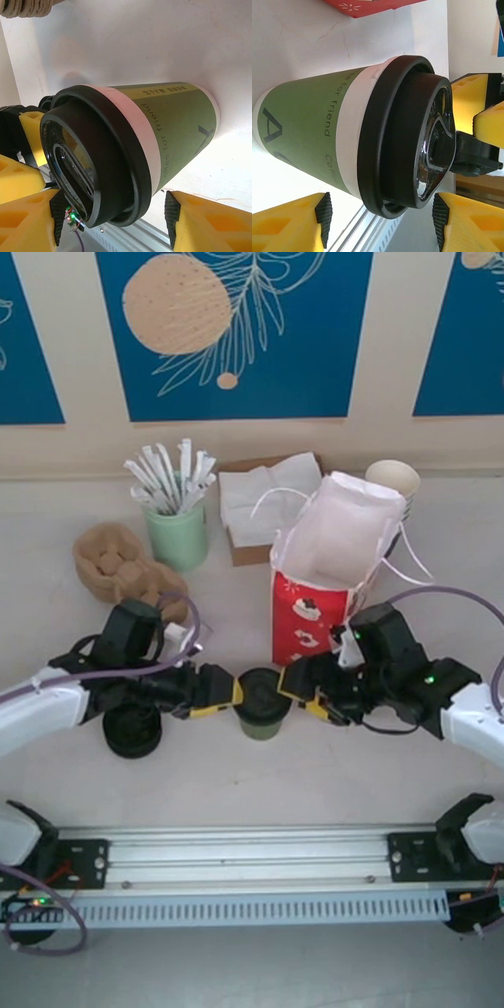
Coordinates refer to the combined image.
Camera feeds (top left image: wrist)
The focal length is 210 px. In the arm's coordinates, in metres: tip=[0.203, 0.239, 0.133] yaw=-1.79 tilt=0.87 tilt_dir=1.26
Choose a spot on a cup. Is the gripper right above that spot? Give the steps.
Cup: pixel (171, 126)
Spot straight below the gripper: (123, 195)
Offset right in the picture ≈ -0.005 m (measured in the arm's xy plane; from this camera angle, the point appears right of the landing spot)
Offset up in the picture ≈ 0.022 m
Picture right, in the arm's axes = (cos(yaw), sin(yaw)) = (cos(-1.79), sin(-1.79)) = (-0.217, -0.976)
Picture up, in the arm's axes = (-sin(yaw), cos(yaw)) = (0.976, -0.217)
Move = offset right × picture right + offset up × picture up = -0.005 × (-0.217, -0.976) + 0.022 × (0.976, -0.217) = (0.023, 0.000) m
Goal = tip + move = (0.203, 0.239) + (0.023, 0.000) = (0.226, 0.239) m
Distance to move = √(0.023² + 0.000²) = 0.023 m
Lined up (within 0.02 m)? 0.023 ≥ 0.02, so no
